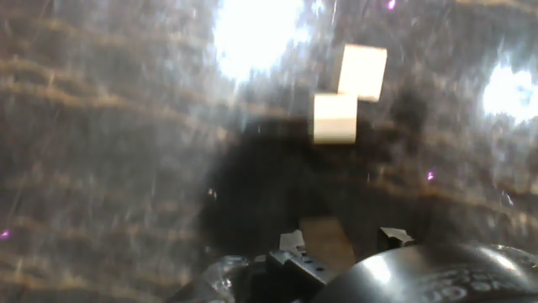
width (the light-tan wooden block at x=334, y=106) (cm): 2.9
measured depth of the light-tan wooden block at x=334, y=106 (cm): 26.1
